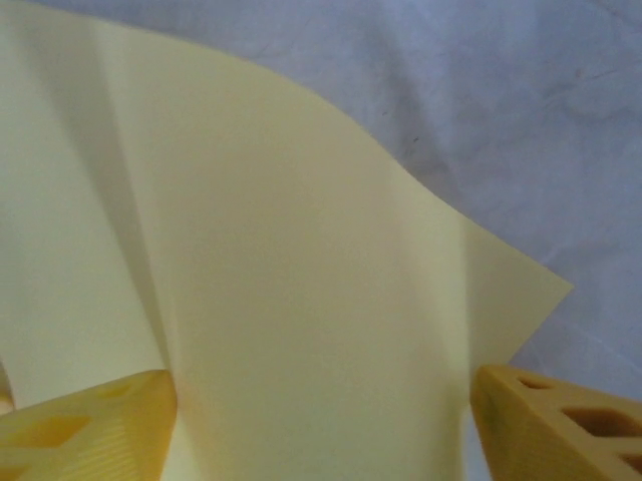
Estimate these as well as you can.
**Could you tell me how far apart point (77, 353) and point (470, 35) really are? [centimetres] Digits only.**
12.6

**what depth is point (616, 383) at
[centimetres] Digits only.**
8.8

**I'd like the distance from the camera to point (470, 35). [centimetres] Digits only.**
8.0

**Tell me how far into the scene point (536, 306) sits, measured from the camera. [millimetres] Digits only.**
88

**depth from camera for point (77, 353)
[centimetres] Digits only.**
10.9

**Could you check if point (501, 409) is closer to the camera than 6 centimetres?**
nope

